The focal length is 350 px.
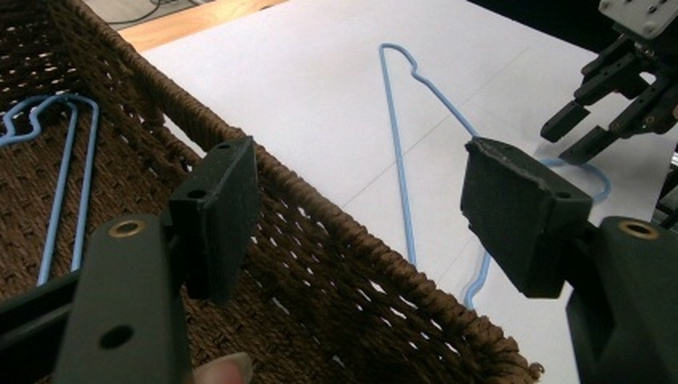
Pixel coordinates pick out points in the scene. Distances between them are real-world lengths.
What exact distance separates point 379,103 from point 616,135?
8.23 inches

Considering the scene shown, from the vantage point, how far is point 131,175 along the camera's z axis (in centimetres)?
27.3

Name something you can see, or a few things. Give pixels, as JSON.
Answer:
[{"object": "hanger", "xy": [397, 160]}]

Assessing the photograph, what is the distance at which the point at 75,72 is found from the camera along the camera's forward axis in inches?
11.66

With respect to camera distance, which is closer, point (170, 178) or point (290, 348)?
point (290, 348)

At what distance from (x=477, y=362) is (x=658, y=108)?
0.904 ft

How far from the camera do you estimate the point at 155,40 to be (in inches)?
17.00

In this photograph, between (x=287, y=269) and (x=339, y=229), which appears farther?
(x=287, y=269)

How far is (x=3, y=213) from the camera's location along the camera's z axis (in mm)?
240

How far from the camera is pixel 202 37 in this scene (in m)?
0.412

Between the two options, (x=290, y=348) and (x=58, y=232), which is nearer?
(x=290, y=348)

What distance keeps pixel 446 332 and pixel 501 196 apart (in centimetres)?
5.2

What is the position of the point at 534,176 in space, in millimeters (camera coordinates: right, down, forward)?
(48, -4, 84)

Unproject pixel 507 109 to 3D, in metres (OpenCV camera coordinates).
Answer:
(0.188, -0.092, 0.386)

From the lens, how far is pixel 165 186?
0.269 meters

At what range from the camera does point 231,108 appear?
33.8 centimetres

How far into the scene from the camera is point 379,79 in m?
0.395

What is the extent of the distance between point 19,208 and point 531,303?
1.207 feet
